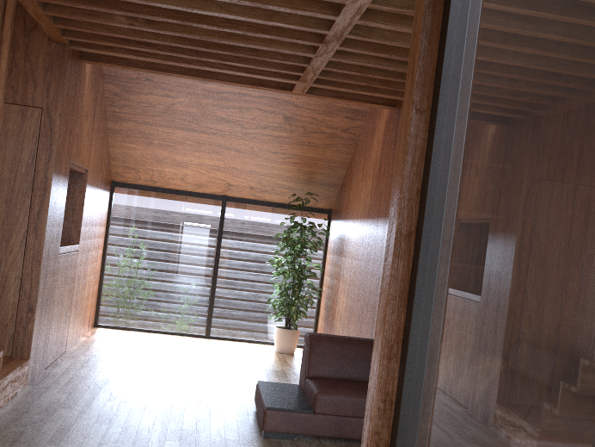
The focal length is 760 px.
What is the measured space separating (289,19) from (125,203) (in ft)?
15.2

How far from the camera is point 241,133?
24.2ft

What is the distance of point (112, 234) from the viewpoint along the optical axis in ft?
26.8

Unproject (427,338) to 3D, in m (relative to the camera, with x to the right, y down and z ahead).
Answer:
(0.33, 0.29, 1.92)

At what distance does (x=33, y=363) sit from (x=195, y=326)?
121 inches

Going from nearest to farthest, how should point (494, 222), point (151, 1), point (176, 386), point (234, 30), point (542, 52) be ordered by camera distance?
point (542, 52) < point (494, 222) < point (151, 1) < point (234, 30) < point (176, 386)

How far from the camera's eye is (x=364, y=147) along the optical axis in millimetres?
6966

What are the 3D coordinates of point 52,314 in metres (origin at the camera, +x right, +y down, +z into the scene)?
(-1.83, 0.68, 5.73)

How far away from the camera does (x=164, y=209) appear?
27.0ft

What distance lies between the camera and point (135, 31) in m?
4.73

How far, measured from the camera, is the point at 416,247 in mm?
2025

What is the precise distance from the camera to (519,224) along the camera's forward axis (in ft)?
4.71

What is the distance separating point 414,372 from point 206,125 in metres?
5.59

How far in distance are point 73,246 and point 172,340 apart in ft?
6.27

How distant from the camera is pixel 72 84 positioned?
5468mm

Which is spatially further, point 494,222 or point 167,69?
point 167,69

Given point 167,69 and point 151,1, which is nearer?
point 151,1

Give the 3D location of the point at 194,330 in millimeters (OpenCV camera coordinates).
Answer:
(-1111, 1156, 8276)

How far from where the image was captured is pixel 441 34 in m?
2.05

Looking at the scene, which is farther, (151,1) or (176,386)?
(176,386)

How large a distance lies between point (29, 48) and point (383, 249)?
112 inches

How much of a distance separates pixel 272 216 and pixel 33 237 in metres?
3.56

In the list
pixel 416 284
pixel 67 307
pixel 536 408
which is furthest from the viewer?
pixel 67 307
